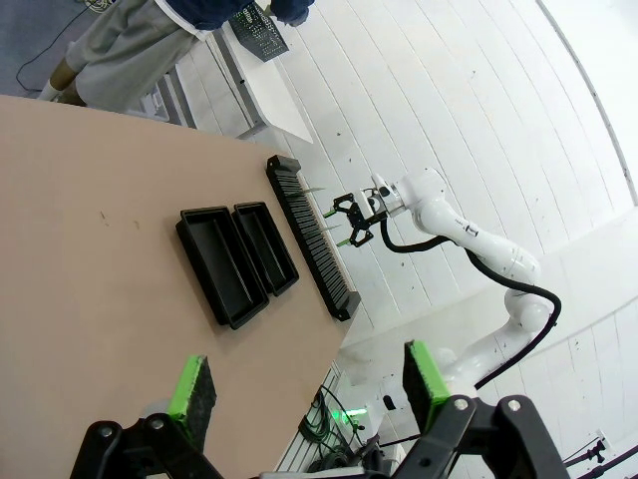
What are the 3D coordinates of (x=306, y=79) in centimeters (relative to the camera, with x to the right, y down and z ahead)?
(-7.0, -103.4, 211.1)

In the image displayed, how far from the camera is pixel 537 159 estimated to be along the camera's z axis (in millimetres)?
1772

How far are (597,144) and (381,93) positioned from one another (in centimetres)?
137.6

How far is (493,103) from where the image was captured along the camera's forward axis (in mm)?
1810

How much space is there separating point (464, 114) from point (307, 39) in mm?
1094

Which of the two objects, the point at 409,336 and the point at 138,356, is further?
the point at 409,336

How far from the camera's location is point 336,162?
211.7 cm

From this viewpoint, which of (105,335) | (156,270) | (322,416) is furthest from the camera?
(322,416)

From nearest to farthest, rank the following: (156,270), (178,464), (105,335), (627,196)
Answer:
(178,464) < (105,335) < (156,270) < (627,196)

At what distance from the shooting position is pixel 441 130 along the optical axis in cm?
192.1

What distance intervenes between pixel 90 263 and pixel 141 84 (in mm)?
1037

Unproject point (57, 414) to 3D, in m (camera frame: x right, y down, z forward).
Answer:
(-0.231, 0.151, 0.235)

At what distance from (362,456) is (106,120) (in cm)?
111.7

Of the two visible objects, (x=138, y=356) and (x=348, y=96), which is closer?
(x=138, y=356)

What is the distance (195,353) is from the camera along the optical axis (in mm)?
445

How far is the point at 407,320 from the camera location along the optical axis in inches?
82.85

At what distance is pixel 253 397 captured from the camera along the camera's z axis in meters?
0.514

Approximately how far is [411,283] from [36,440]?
2036 millimetres

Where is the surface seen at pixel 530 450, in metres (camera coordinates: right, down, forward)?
(0.054, 0.052, 0.069)

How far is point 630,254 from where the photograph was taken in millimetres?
1630

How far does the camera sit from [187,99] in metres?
2.401

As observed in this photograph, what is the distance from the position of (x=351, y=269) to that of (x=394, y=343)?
52.7cm

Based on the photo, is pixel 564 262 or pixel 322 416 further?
pixel 564 262
